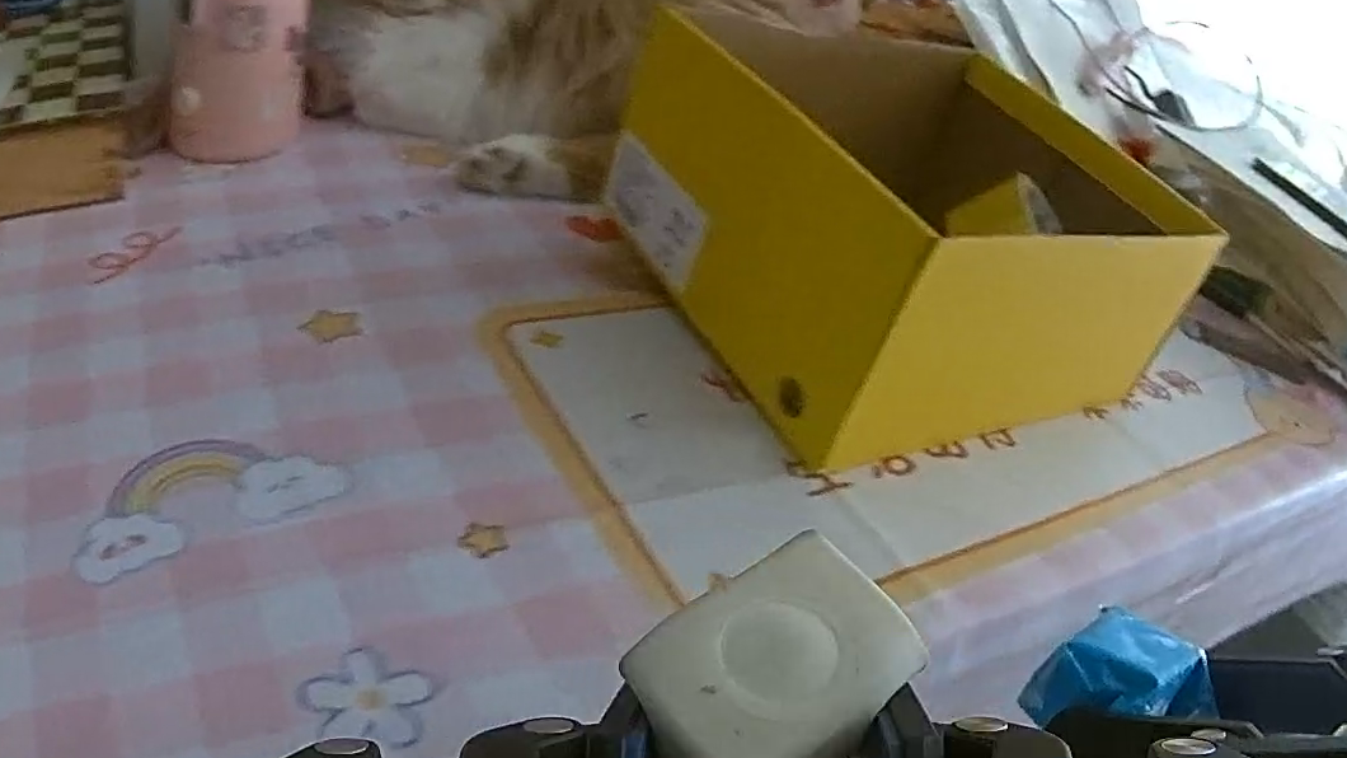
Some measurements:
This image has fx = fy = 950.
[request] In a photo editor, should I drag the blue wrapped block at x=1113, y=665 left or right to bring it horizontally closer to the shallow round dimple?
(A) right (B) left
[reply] (B)
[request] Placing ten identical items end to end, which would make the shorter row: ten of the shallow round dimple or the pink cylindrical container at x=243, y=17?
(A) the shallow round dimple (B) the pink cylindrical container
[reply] (A)
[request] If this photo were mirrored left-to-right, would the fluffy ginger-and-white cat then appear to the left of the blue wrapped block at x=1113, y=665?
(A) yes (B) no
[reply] (B)
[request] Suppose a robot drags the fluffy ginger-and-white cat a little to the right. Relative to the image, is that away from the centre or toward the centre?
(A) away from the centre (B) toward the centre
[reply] (B)
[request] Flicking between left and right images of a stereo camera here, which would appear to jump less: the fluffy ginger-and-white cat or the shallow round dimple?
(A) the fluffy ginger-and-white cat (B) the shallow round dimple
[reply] (A)
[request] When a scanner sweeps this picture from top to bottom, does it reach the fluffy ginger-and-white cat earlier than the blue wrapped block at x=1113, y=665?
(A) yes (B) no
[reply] (A)
